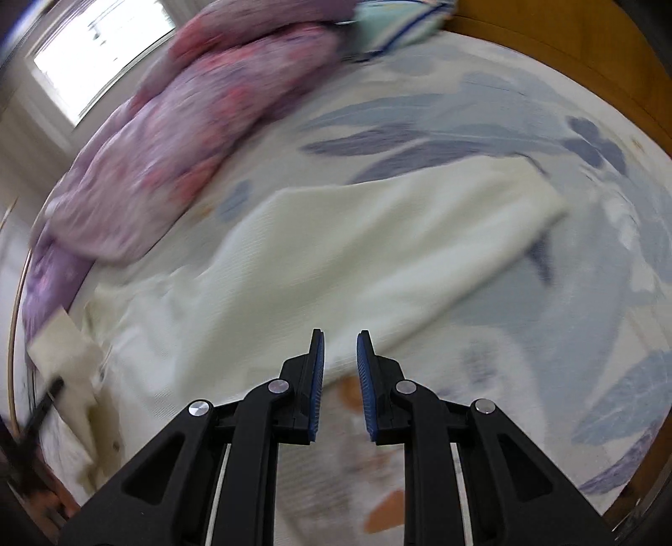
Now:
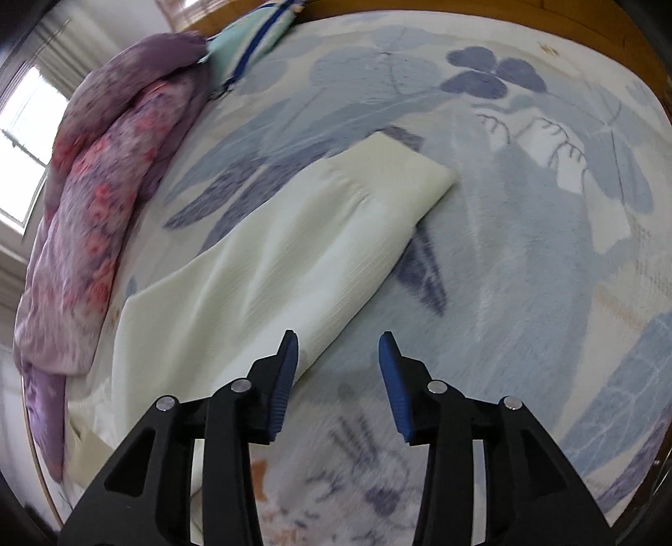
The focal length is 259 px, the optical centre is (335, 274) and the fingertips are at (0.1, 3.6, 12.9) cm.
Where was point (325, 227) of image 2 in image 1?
[492, 203]
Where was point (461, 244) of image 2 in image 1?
[565, 250]
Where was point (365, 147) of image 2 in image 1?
[514, 162]
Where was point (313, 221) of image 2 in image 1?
[484, 195]
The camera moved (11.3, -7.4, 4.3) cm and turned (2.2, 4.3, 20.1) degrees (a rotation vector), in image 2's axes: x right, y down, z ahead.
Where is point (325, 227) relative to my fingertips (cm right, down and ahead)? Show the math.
Same point in image 1: (492, 203)
Lens distortion: too large to triangulate
Depth ≈ 18.8 cm
Right of the camera = (x - centre x) · depth / focal length = (325 - 335) · 18.8 / 259 = -0.7 cm
Down from the camera = (y - centre y) · depth / focal length = (227 - 274) · 18.8 / 259 = -3.4 cm
From the fingertips = (right, down, depth) - fingertips = (-0.7, -3.4, 18.8) - (0.1, 3.6, 12.9) = (-0.8, -7.0, 5.9) cm
Would closing now pinch that exact spot? no
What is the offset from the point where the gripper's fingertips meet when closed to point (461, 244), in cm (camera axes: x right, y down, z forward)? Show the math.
Same point in image 1: (565, 250)
Lens distortion: too large to triangulate
Depth ≈ 16.6 cm
Right of the camera ≈ 8.9 cm
Down from the camera ≈ -2.1 cm
From the fingertips = (right, down, depth) - fingertips = (8.9, -2.1, 16.6) - (0.1, 3.6, 12.9) = (8.8, -5.7, 3.7) cm
Would closing now pinch that exact spot? no
